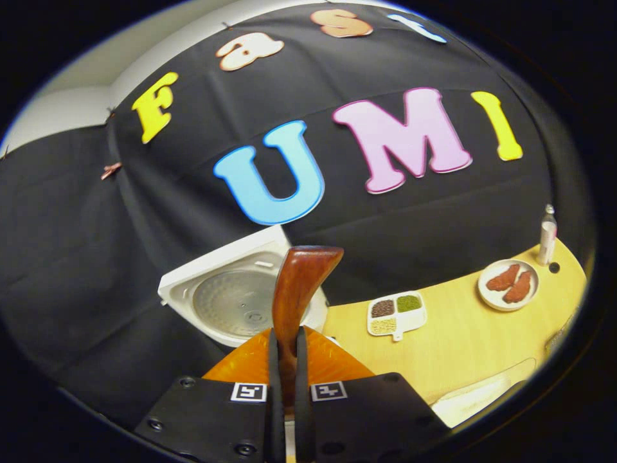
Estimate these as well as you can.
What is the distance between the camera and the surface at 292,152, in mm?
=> 556 mm.
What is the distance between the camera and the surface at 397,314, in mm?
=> 484 mm.
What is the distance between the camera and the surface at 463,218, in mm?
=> 526 mm.
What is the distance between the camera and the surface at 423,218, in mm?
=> 560 mm.
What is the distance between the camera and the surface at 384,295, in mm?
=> 689 mm.
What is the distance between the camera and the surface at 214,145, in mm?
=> 562 mm.
